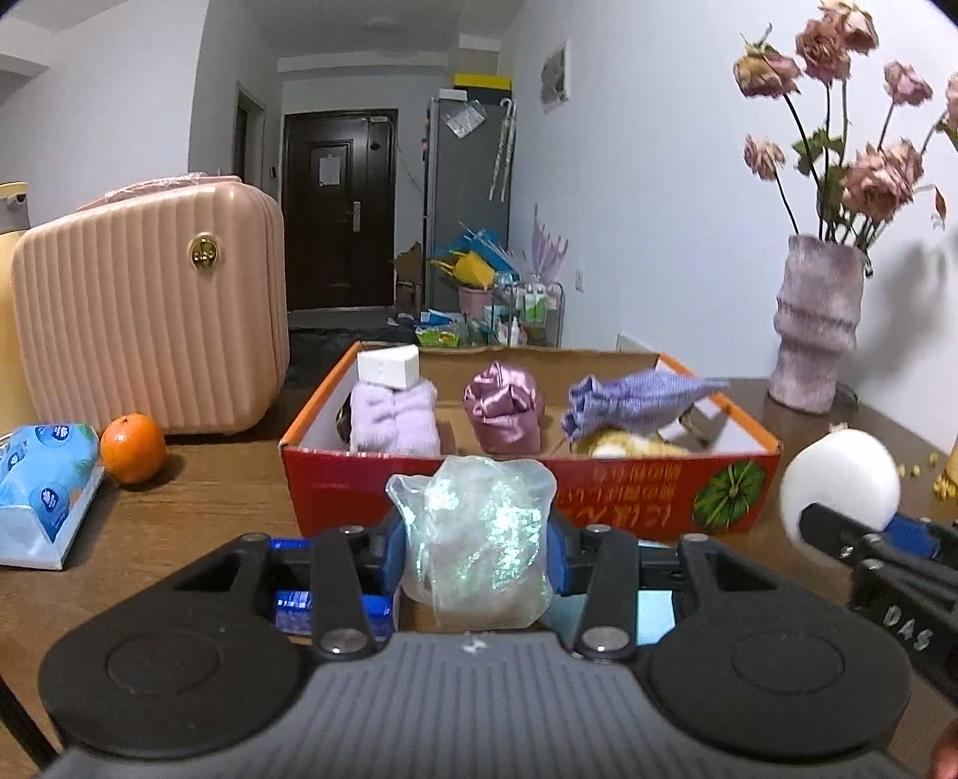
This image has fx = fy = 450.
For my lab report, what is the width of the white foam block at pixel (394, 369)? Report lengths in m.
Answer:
roughly 0.027 m
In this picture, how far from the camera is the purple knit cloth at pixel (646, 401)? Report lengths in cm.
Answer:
roughly 28.1 cm
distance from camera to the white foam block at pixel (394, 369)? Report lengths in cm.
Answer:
roughly 28.7 cm
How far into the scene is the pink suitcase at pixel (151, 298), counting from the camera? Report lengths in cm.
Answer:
roughly 30.0 cm
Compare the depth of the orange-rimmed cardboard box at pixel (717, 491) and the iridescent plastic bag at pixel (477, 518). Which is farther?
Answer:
the orange-rimmed cardboard box
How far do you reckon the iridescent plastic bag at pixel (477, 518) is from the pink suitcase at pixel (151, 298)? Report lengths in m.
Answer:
roughly 0.347 m
